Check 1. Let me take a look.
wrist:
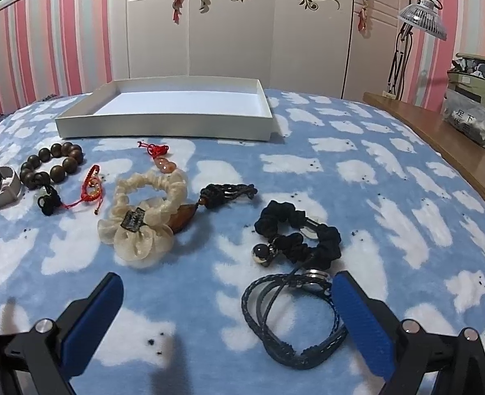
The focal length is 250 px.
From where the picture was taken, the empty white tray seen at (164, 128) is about 32.2 cm away.
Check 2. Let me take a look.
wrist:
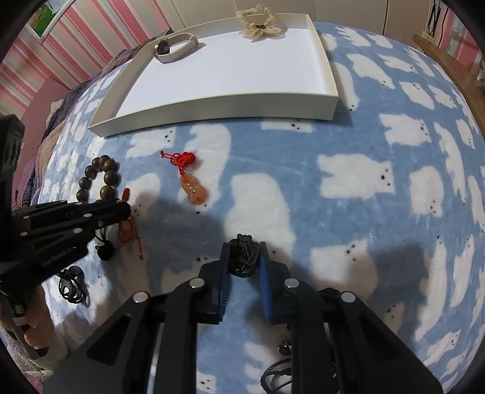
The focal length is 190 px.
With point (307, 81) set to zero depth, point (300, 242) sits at -4.1 cm.
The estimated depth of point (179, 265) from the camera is 14.7 cm.
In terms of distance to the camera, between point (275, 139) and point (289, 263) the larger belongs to point (275, 139).
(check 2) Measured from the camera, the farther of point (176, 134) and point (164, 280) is point (176, 134).
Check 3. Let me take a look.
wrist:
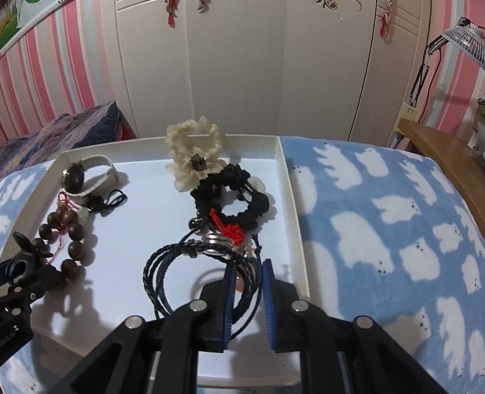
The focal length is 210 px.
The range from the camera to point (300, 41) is 70.4 cm.
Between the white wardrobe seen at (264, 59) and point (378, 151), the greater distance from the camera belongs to the white wardrobe seen at (264, 59).
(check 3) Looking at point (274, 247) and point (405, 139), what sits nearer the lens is point (274, 247).
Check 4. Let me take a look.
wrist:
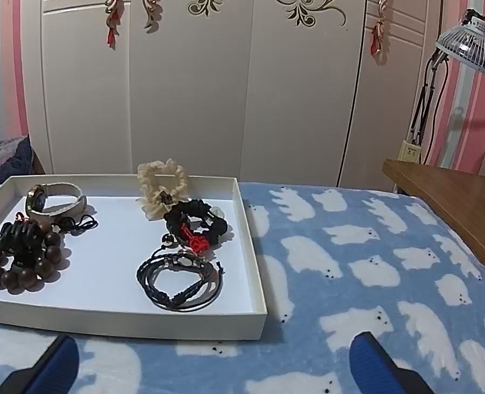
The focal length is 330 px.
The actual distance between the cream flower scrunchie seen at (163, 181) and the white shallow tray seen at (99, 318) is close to 22.4 cm.
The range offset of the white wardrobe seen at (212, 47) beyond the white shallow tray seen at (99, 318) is 80.2 cm.
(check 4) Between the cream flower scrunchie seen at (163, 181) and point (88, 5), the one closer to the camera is the cream flower scrunchie seen at (163, 181).
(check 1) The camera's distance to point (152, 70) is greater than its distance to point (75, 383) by 100.6 cm.
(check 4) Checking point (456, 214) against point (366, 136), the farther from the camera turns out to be point (366, 136).
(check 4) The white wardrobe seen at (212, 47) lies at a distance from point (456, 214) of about 87.6 cm.
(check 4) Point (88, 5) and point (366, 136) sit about 112.1 cm from each other.
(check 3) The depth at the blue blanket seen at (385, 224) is 19.2 cm.
